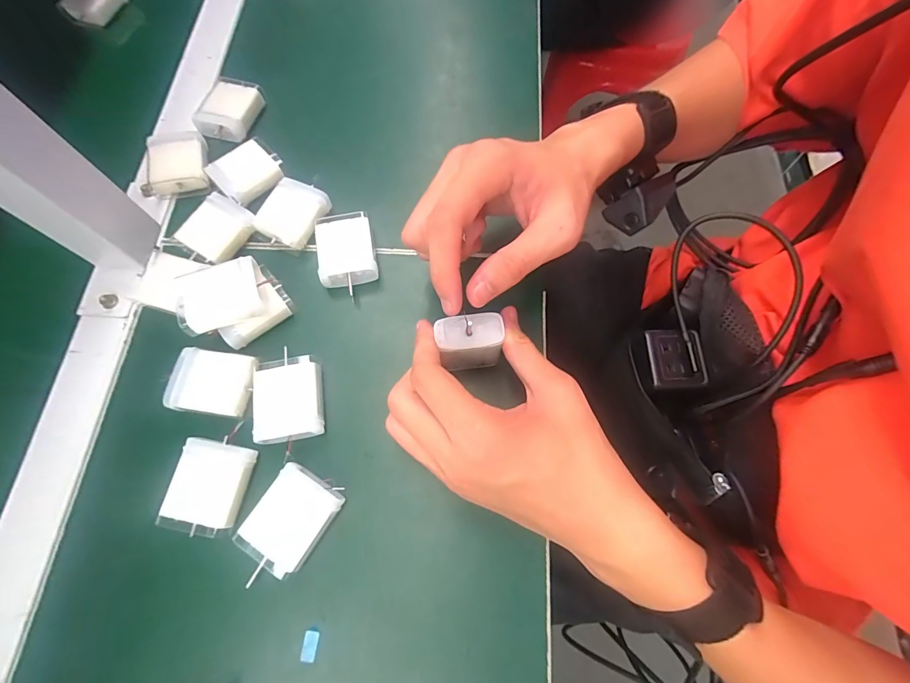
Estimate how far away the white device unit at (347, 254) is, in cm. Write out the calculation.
Endpoints: (350, 213), (350, 295)
True span ≈ 6.2 cm
Span in pixels = 295 - 213 = 82 px
Focal length ≈ 400 px
Distance = focal length * true span / span in pixels = 400 * 6.2 / 82 = 30.2 cm
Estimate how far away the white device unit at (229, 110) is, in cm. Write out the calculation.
Endpoints: (246, 83), (212, 138)
True span ≈ 5.5 cm
Span in pixels = sqrt((246 - 212)^2 + (138 - 83)^2) = 65 px
Distance = focal length * true span / span in pixels = 400 * 5.5 / 65 = 33.8 cm
